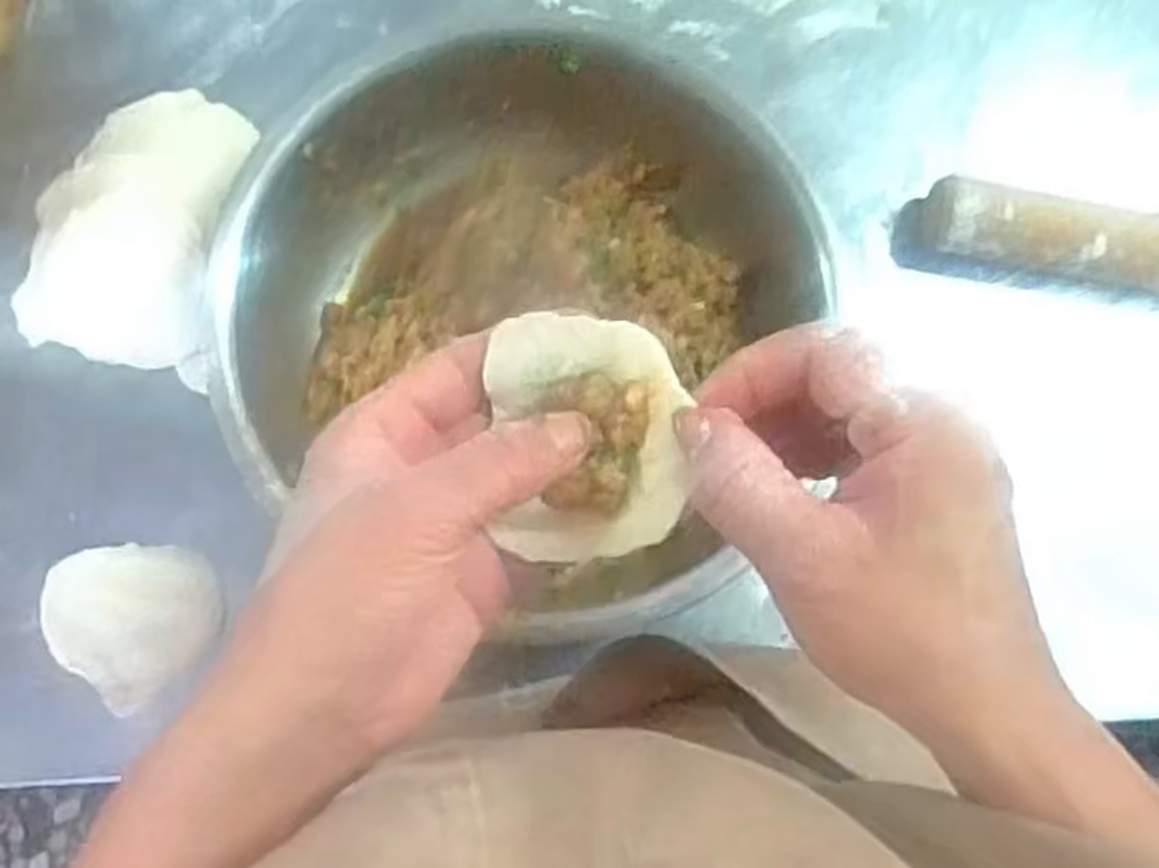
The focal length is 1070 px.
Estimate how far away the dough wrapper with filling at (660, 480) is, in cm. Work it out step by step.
Edges: (585, 314), (585, 564)
Actual size ≈ 7.1 cm
Apparent size = 564 - 314 = 250 px
Depth = focal length · actual size / apparent size = 1070 · 7.1 / 250 = 30.4 cm
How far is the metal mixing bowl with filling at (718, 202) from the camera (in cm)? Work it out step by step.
Edges: (212, 304), (834, 304)
Actual size ≈ 28.9 cm
Apparent size = 834 - 212 = 622 px
Depth = focal length · actual size / apparent size = 1070 · 28.9 / 622 = 49.7 cm
